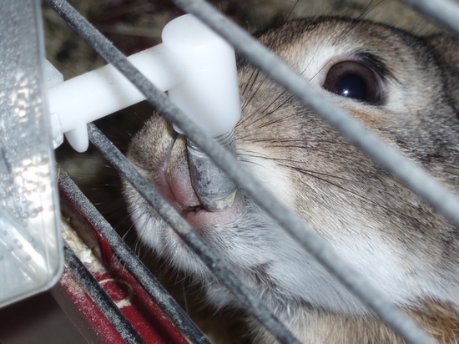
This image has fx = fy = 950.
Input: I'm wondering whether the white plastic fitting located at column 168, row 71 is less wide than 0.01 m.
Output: No.
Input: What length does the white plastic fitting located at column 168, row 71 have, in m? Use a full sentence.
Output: The overall length of the white plastic fitting located at column 168, row 71 works out to 0.046 m.
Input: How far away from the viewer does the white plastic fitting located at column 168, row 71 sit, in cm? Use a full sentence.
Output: The distance from the camera to the white plastic fitting located at column 168, row 71 is 23.2 cm.
